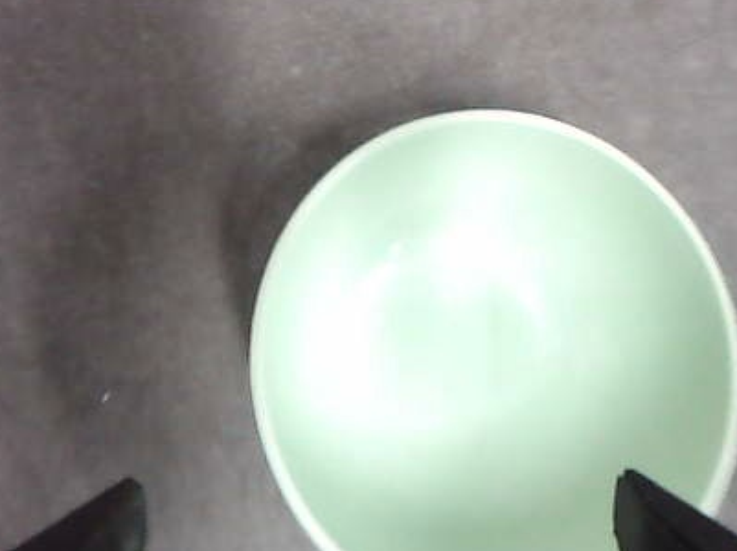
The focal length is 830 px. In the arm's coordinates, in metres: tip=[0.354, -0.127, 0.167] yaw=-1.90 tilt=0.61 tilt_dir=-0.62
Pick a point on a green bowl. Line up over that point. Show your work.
Green bowl: at (493, 326)
Going straight down, the gripper lands at: (318, 496)
Offset right in the picture ≈ 0.062 m
Offset up in the picture ≈ 0.054 m
Picture right, in the arm's axes = (cos(yaw), sin(yaw)) = (cos(-1.90), sin(-1.90)) = (-0.323, -0.946)
Picture up, in the arm's axes = (-sin(yaw), cos(yaw)) = (0.946, -0.323)
Move = offset right × picture right + offset up × picture up = 0.062 × (-0.323, -0.946) + 0.054 × (0.946, -0.323) = (0.031, -0.076) m
New position = tip + move = (0.354, -0.127) + (0.031, -0.076) = (0.385, -0.203) m
Length of the move = √(0.031² + (-0.076)²) = 0.082 m
Lined up to begin with (within 0.02 m)? 0.082 ≥ 0.02, so no
